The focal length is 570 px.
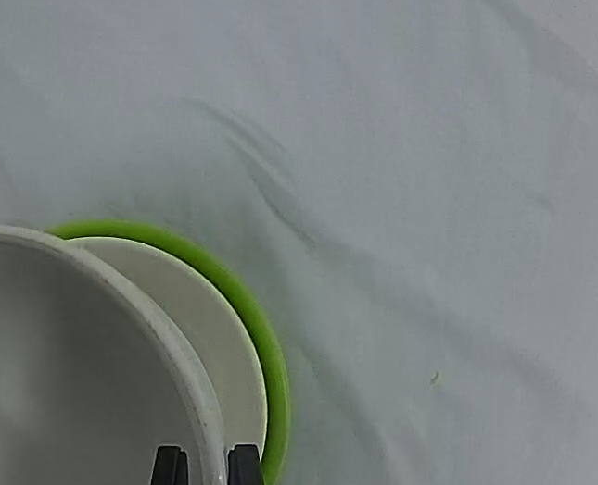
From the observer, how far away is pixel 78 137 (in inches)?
11.34

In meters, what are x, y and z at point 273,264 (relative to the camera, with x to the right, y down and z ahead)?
(-0.012, 0.010, 0.273)

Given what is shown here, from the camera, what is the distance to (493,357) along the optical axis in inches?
10.36

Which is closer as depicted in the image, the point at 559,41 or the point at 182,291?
the point at 182,291

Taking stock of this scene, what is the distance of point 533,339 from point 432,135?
112 millimetres

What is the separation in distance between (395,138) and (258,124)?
2.72 inches

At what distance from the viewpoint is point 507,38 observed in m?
0.292

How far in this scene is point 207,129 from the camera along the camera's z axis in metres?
0.286

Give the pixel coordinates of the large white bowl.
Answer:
[14,374]

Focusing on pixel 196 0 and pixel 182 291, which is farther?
pixel 196 0

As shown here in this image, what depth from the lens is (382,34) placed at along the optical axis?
29.3 centimetres

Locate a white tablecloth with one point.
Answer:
[393,43]

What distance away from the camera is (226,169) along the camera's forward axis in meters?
0.282

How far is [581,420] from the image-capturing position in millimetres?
257

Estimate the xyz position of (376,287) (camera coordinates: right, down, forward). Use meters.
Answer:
(0.037, 0.021, 0.270)

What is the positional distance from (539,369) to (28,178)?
0.285 m

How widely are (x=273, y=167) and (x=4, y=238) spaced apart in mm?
170

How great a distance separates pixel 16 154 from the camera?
0.950 feet
